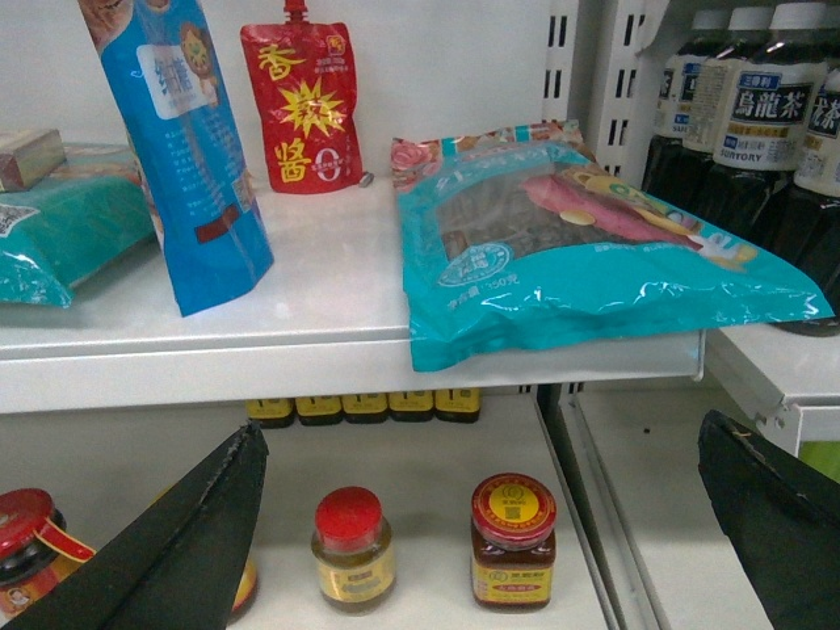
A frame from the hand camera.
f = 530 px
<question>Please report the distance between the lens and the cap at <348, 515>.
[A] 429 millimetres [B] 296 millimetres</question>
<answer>A</answer>
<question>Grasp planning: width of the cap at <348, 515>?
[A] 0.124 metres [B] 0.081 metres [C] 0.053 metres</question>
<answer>C</answer>
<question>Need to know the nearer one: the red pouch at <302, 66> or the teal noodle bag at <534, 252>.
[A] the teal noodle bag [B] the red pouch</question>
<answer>A</answer>
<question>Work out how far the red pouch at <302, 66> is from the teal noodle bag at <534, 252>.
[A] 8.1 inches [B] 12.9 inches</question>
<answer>B</answer>
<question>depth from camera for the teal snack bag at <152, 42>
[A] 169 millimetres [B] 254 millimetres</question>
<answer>B</answer>
